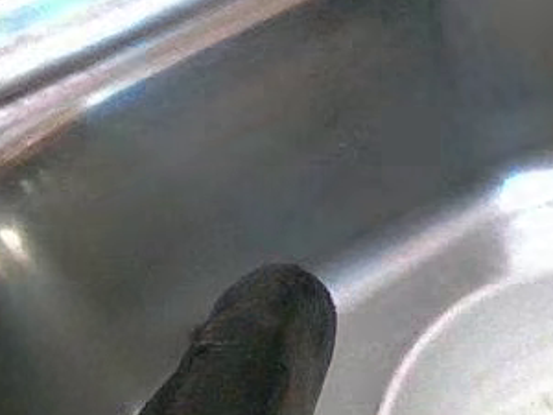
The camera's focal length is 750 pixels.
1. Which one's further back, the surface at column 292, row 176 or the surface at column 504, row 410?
surface at column 292, row 176
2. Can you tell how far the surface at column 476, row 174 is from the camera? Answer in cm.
37.9
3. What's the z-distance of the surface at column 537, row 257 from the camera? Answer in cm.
36.3
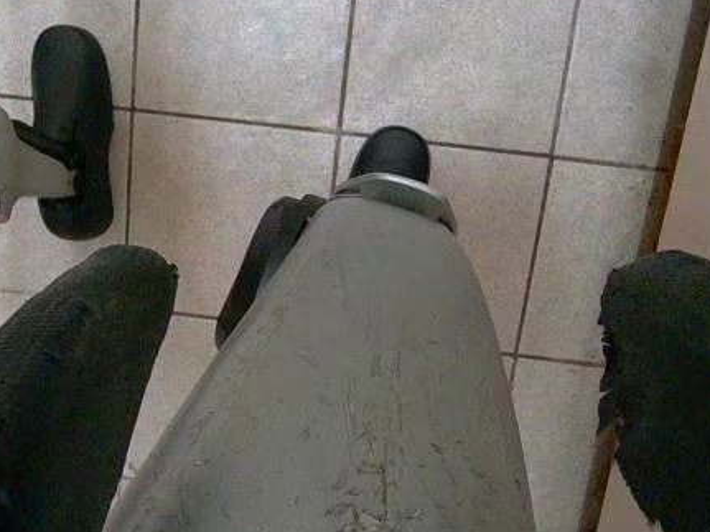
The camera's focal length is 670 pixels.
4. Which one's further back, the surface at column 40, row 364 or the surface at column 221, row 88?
surface at column 221, row 88
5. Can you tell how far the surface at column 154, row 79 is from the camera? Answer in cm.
58.9
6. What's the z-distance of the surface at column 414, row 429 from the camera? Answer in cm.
12.3
